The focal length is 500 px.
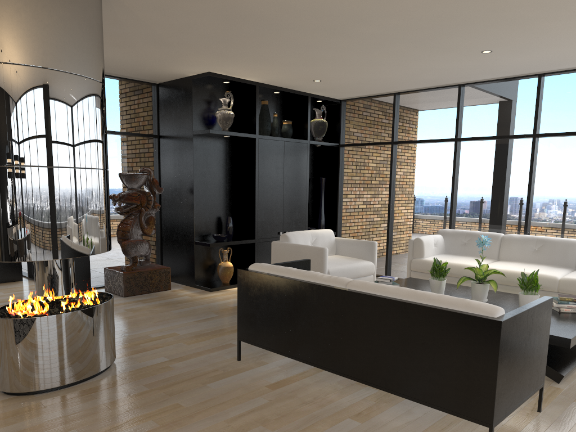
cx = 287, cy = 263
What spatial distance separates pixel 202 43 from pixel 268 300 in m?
2.75

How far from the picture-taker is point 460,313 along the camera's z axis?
262 centimetres

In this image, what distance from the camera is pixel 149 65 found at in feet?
18.9

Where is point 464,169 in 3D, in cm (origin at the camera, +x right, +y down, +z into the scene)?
(236, -126, 664)

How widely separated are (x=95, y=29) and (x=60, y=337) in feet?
6.83

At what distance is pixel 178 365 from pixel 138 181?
310 cm

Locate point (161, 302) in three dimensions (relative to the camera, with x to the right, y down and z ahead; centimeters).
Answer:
(-149, 46, 584)

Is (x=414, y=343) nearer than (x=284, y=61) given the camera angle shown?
Yes

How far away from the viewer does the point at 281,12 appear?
3896 millimetres

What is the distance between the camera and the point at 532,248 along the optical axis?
5.80 meters

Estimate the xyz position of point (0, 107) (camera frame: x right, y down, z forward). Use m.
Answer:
(-1.71, -0.93, 2.95)

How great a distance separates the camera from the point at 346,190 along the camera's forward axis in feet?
26.3

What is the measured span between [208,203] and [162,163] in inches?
37.1

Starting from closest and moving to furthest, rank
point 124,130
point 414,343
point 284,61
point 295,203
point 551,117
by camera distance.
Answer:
point 414,343 < point 284,61 < point 551,117 < point 124,130 < point 295,203

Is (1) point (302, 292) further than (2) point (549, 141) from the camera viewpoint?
No

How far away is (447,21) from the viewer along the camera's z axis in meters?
4.04

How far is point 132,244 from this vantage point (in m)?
6.13

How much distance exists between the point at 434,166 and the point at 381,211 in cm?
107

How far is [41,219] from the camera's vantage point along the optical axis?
3131 millimetres

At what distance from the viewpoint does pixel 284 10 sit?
3.87m

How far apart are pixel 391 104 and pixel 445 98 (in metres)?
0.85

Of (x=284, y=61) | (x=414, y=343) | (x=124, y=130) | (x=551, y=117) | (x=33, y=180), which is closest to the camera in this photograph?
(x=414, y=343)

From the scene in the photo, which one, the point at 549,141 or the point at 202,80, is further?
the point at 202,80
